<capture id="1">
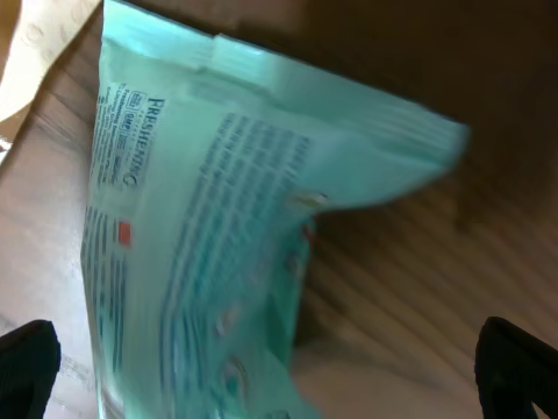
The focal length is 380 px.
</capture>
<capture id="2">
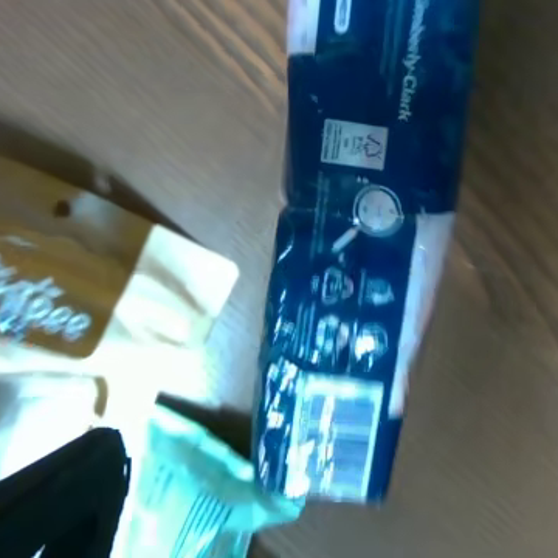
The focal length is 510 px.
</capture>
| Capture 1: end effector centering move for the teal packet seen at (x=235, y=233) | 0.1 cm to the right; 3.4 cm up |
